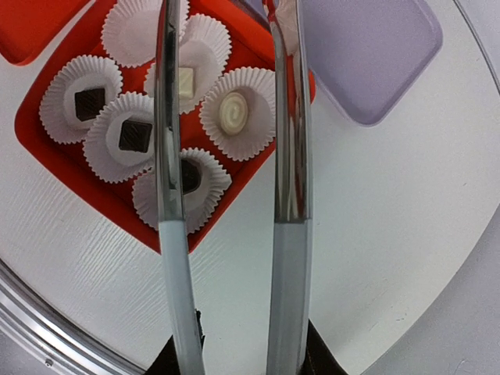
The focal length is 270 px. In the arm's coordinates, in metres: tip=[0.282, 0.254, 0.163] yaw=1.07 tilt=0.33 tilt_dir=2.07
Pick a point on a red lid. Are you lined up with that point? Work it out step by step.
Red lid: pixel (33, 27)
Spot straight below the gripper: (214, 227)
Offset right in the image ≈ -0.184 m
Offset up in the image ≈ 0.200 m
Image right, in the arm's axes = (cos(yaw), sin(yaw)) = (cos(1.07), sin(1.07)) = (0.480, 0.877)
Image up, in the arm's axes = (-sin(yaw), cos(yaw)) = (-0.877, 0.480)
Move = offset right × image right + offset up × image up = -0.184 × (0.480, 0.877) + 0.200 × (-0.877, 0.480) = (-0.264, -0.065) m
Target = tip + move = (0.282, 0.254) + (-0.264, -0.065) = (0.018, 0.189) m
Distance to move = √((-0.264)² + (-0.065)²) = 0.272 m
Lined up (within 0.02 m)? 0.272 ≥ 0.02, so no
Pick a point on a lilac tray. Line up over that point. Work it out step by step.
Lilac tray: pixel (370, 47)
Spot straight below the gripper: (214, 227)
Offset right in the image ≈ 0.177 m
Offset up in the image ≈ 0.174 m
Image right, in the arm's axes = (cos(yaw), sin(yaw)) = (cos(1.07), sin(1.07)) = (0.480, 0.877)
Image up, in the arm's axes = (-sin(yaw), cos(yaw)) = (-0.877, 0.480)
Move = offset right × image right + offset up × image up = 0.177 × (0.480, 0.877) + 0.174 × (-0.877, 0.480) = (-0.068, 0.239) m
Target = tip + move = (0.282, 0.254) + (-0.068, 0.239) = (0.214, 0.493) m
Distance to move = √((-0.068)² + 0.239²) = 0.248 m
Lined up to begin with (within 0.02 m)? 0.248 ≥ 0.02, so no
